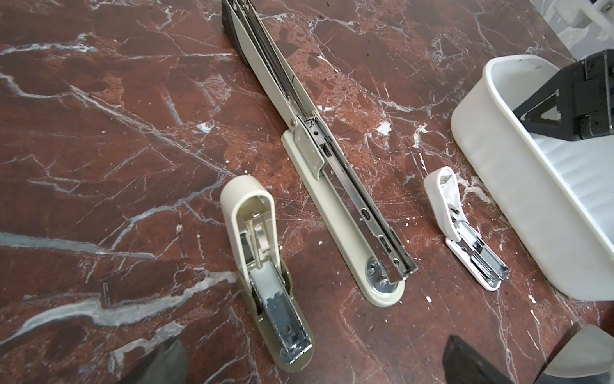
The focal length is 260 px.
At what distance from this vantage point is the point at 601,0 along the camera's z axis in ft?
0.773

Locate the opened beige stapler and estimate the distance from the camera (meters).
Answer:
(264, 261), 0.153 meters

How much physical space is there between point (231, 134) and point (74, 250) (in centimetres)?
12.2

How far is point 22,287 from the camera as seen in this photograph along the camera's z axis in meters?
0.140

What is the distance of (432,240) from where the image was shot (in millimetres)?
232

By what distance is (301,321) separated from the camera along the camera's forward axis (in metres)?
0.162

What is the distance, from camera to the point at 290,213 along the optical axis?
203mm

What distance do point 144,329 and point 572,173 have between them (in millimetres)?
462

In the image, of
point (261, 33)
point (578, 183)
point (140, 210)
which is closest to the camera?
point (140, 210)

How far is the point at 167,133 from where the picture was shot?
0.201 m

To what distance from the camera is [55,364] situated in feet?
0.429

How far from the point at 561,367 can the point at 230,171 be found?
1.014 ft

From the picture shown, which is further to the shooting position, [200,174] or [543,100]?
[543,100]

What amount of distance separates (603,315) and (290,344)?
1.086ft

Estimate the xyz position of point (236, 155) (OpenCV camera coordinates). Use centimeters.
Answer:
(-5.6, -2.7, 21.0)

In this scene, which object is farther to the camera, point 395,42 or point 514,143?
point 395,42

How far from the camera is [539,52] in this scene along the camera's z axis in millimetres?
493

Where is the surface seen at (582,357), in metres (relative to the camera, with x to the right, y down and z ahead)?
(0.233, 0.130, 0.211)
